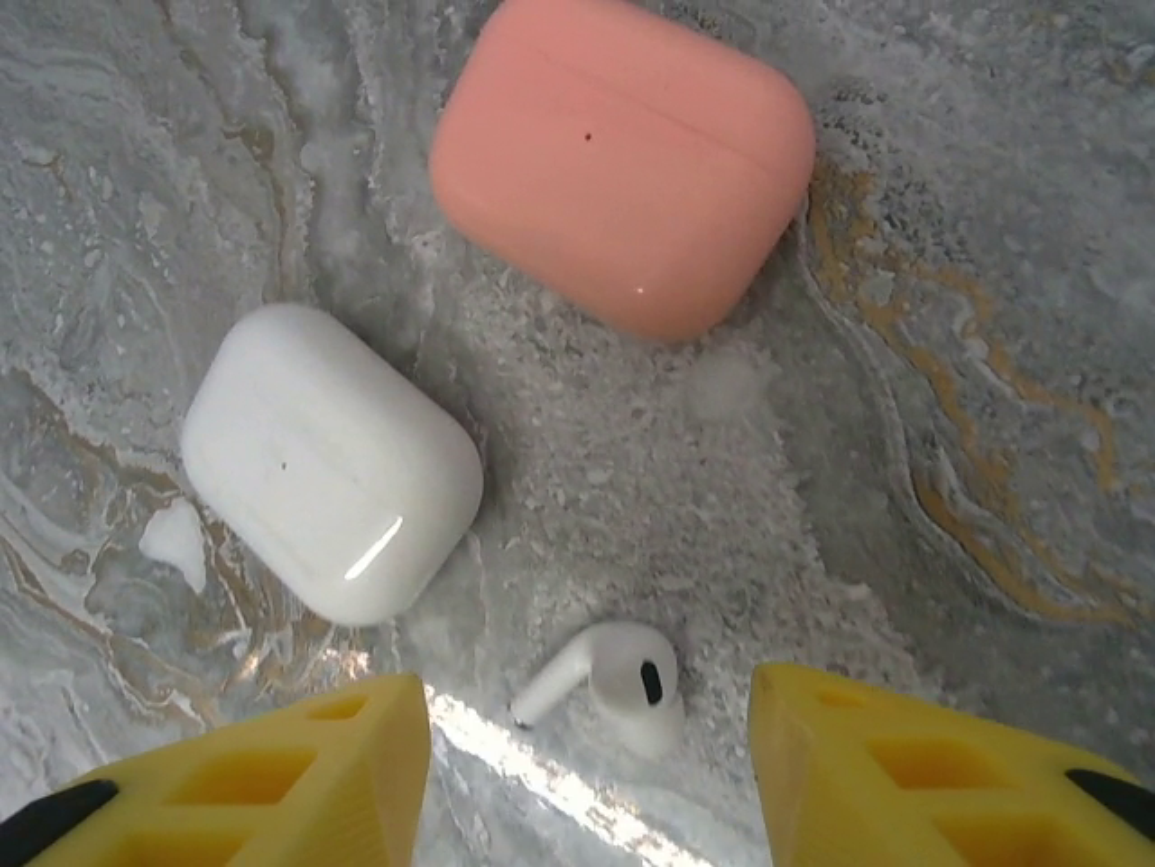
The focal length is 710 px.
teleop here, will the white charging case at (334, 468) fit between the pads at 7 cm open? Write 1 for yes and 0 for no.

1

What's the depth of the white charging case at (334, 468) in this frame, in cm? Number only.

11.9

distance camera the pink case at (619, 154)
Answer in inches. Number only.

4.1

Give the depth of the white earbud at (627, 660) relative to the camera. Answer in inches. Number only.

4.5

